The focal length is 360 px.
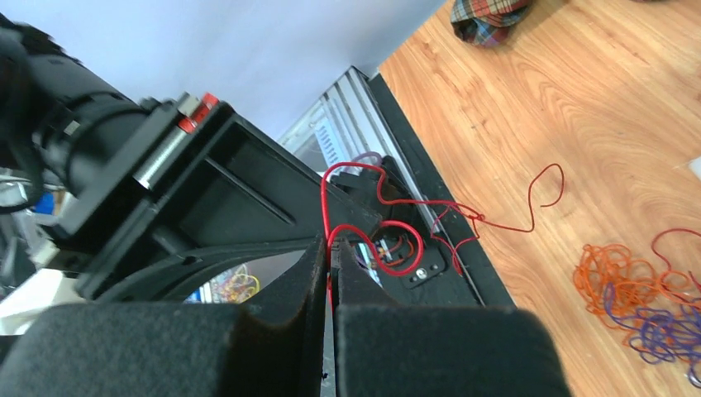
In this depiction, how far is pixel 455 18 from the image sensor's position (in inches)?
17.69

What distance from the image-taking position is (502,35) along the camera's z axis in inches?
17.92

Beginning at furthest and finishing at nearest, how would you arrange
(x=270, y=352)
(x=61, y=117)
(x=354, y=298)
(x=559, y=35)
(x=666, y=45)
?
(x=559, y=35), (x=666, y=45), (x=61, y=117), (x=354, y=298), (x=270, y=352)

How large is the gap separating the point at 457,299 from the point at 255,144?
0.373 metres

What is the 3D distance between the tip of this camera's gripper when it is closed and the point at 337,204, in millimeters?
19

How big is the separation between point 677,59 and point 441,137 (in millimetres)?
259

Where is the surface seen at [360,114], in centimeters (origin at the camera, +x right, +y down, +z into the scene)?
(2.3, -14.4, 62.6)

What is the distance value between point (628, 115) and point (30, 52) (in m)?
0.510

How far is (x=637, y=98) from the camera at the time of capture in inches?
14.62

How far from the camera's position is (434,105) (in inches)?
20.98

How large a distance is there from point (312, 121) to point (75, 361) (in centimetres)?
69.2

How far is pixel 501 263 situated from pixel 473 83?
25.0 centimetres

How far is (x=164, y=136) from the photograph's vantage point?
0.487 ft

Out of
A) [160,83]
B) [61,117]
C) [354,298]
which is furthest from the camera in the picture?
[160,83]

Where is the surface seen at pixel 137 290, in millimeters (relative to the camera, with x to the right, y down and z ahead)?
(-88, 39, 148)

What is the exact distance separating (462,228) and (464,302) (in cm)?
9.6

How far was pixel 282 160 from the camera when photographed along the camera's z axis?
0.536 feet

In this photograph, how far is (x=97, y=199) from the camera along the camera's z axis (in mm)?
141

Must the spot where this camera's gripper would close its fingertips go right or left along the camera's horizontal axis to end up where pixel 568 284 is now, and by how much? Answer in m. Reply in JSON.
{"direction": "right", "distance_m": 0.244}

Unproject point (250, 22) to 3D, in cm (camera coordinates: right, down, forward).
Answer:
(-14.7, -26.3, 53.5)

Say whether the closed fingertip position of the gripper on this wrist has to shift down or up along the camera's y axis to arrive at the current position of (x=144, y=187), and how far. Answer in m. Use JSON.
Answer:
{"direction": "up", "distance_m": 0.023}

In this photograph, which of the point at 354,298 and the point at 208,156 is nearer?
the point at 354,298

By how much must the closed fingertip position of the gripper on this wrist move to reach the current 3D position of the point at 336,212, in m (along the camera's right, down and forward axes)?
(0.001, -0.013, 0.009)

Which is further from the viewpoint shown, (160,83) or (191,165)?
(160,83)

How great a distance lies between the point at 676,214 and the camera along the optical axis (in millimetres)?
335

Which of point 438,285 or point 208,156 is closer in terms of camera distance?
point 208,156

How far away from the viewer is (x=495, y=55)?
0.485 metres
